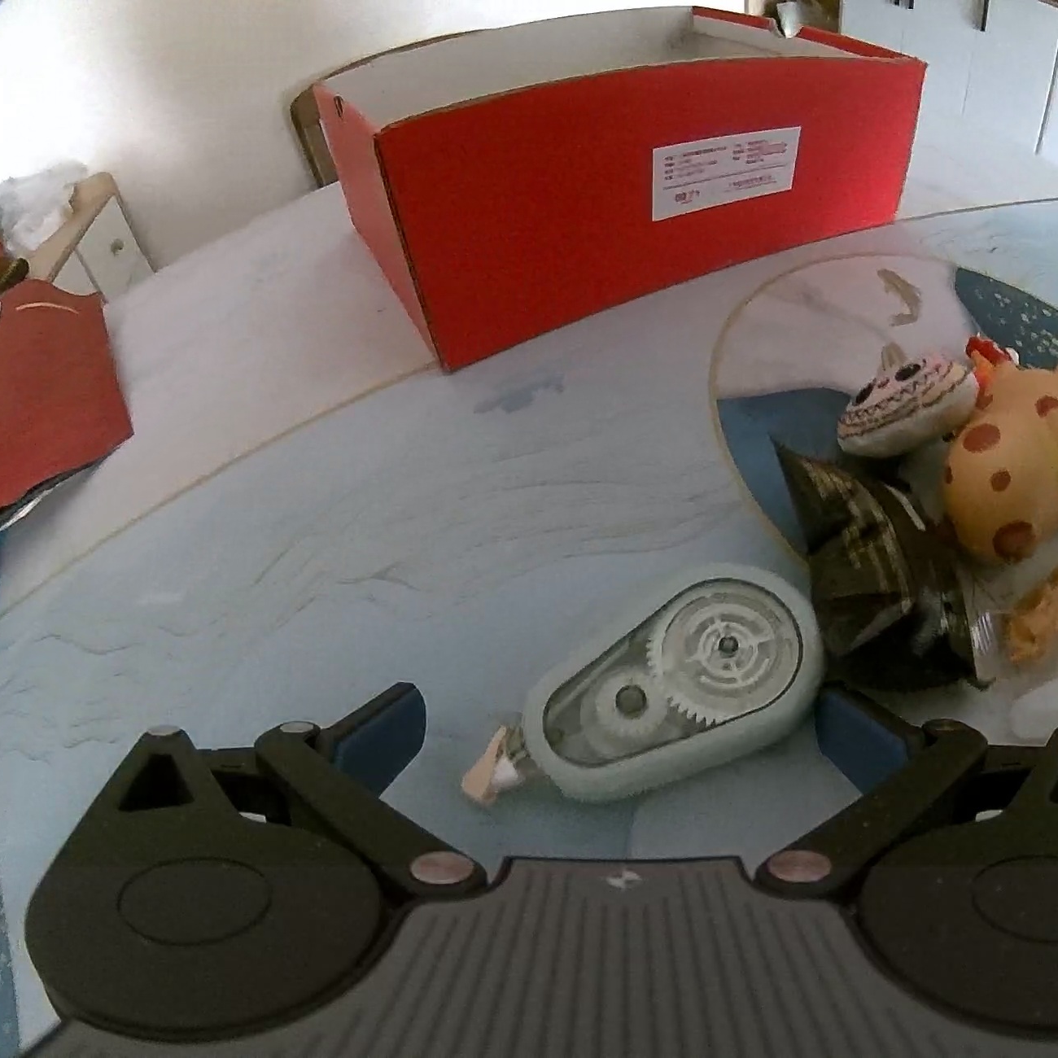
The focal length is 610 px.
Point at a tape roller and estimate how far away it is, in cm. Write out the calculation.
Location: (716, 666)
Edges: (482, 758), (815, 621)
Span in pixels = √((815 − 482)² + (758 − 621)²) = 360 px
Actual span ≈ 8.9 cm
Depth = focal length × actual span / span in pixels = 610 × 8.9 / 360 = 15.1 cm
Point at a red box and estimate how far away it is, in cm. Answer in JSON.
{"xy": [531, 177], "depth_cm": 18.6}
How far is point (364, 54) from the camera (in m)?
0.729
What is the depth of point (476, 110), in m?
0.155
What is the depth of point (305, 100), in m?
0.707
